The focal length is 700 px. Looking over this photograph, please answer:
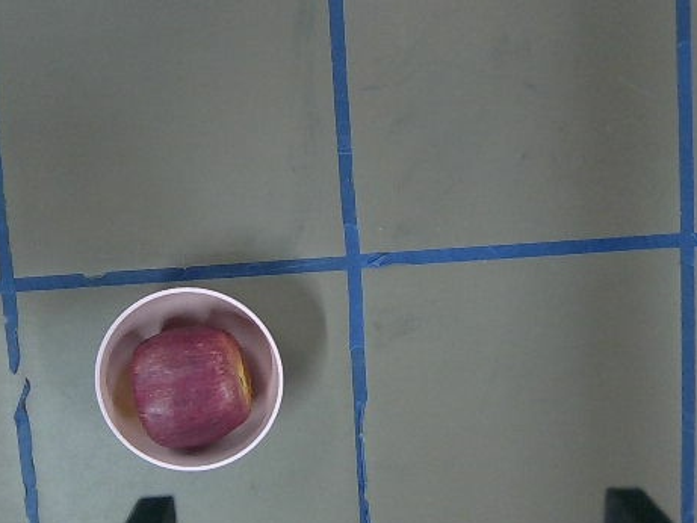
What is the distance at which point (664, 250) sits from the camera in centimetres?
50.1

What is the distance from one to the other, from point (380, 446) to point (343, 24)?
299mm

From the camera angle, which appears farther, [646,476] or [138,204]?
[646,476]

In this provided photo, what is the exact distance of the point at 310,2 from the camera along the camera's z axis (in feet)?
1.557

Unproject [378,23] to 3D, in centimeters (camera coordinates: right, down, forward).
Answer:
(2.1, -16.2, 47.8)

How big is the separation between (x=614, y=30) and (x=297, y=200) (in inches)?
9.71

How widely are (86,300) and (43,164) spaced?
0.099 m

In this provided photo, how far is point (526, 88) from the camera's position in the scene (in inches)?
19.12

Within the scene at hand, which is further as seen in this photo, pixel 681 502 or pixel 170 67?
pixel 681 502

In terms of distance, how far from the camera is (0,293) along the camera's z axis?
49.1 cm

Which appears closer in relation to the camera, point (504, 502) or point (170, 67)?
point (170, 67)

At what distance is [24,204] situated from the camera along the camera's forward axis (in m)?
0.485

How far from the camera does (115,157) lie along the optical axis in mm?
483

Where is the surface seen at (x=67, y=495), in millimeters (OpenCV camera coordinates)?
(-205, 171, 509)

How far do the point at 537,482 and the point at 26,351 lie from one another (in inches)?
15.01

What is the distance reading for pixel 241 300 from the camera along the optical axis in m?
0.498

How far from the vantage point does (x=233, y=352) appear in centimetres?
45.3

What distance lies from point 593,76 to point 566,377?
0.212 meters

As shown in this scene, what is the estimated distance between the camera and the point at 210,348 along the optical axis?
1.465 ft

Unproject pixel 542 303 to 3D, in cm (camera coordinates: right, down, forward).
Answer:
(13.7, 3.0, 50.2)

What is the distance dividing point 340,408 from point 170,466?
0.126 m
